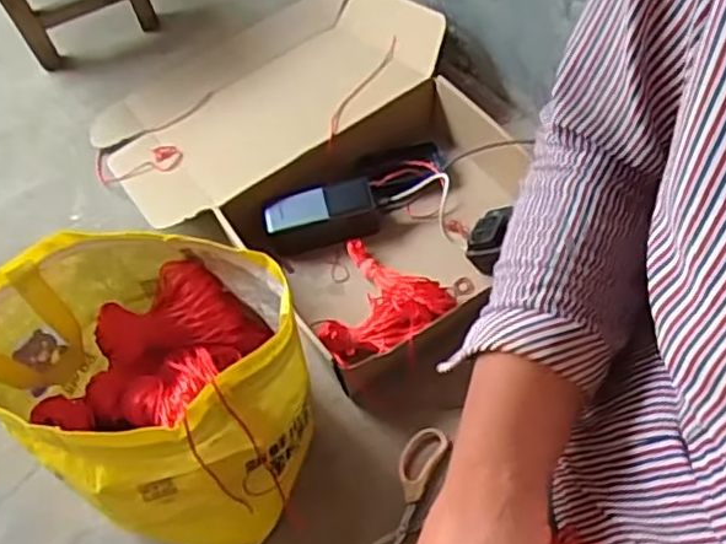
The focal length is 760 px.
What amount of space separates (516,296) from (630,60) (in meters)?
0.117

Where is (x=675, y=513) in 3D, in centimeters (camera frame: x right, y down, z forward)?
(14.7, 11.4, 33.7)

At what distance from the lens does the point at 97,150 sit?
1049mm

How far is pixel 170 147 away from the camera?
1014 millimetres

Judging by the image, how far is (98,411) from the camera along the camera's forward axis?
2.405ft

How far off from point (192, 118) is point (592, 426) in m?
0.783

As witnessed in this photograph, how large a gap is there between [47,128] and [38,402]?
20.34 inches

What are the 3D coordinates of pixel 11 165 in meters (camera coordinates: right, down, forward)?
(-0.472, -0.140, 1.081)

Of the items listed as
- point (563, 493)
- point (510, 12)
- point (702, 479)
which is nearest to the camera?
point (702, 479)

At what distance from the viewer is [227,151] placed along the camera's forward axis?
3.236 feet

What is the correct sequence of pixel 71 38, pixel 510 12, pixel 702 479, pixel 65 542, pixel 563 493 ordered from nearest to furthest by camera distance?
pixel 702 479 → pixel 563 493 → pixel 65 542 → pixel 510 12 → pixel 71 38

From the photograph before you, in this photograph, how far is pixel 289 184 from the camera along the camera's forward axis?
0.903 metres

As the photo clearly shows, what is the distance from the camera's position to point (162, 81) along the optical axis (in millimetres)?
1105

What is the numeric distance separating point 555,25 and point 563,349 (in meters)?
0.577

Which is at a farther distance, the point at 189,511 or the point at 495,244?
the point at 495,244

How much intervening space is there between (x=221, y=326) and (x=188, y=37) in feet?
1.869

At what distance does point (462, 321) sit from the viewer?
777 mm

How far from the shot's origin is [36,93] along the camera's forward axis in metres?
1.140

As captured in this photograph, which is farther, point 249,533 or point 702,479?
point 249,533

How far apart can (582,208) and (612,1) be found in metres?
0.092

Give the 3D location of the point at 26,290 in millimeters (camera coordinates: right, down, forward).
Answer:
(-285, 19, 669)

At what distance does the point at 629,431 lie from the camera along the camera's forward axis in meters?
0.373

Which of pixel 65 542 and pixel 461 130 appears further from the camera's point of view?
pixel 461 130
